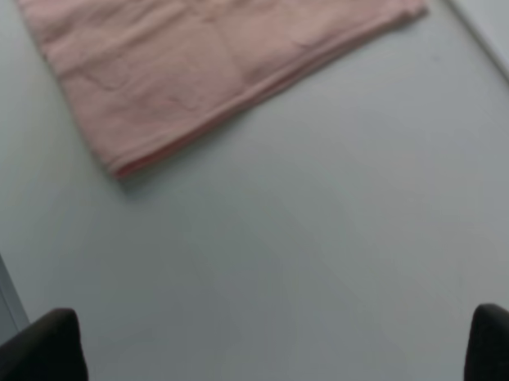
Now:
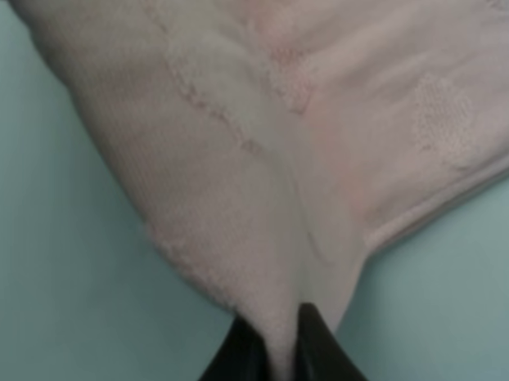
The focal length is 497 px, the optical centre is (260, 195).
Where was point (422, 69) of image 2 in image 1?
[294, 33]
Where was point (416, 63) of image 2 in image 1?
[291, 30]
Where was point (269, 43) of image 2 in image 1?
[204, 17]
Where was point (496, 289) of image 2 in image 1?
[338, 168]
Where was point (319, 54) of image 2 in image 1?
[233, 23]
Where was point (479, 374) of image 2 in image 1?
[329, 229]
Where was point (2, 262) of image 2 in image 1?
[39, 142]
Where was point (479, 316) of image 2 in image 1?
[328, 187]
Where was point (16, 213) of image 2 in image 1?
[52, 113]
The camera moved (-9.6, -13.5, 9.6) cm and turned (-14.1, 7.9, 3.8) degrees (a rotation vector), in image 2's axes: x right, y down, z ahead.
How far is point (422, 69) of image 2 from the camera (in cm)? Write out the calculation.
Match in image 1: (294, 33)
Lens distortion: small
Corrected for the turn = (294, 33) rotated by (14.1, -7.9, -3.8) degrees = (208, -118)
Parallax in x = 208 - 422 = -214 px
Pixels from centre = 208 - 260 = -52 px
Depth = (focal length * move right - pixels from centre * move ahead) / parallax = (497 * (-9.6) - (-52) * 9.6) / (-214) = (-4771.2 - (-499.2)) / (-214) = -4272 / (-214) = 20.0 cm
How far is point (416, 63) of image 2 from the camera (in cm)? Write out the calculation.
Match in image 1: (291, 30)
Lens distortion: small
Corrected for the turn = (291, 30) rotated by (14.1, -7.9, -3.8) degrees = (205, -122)
Parallax in x = 205 - 416 = -211 px
Pixels from centre = 205 - 260 = -55 px
Depth = (focal length * move right - pixels from centre * move ahead) / parallax = (497 * (-9.6) - (-55) * 9.6) / (-211) = (-4771.2 - (-528)) / (-211) = -4243.2 / (-211) = 20.1 cm
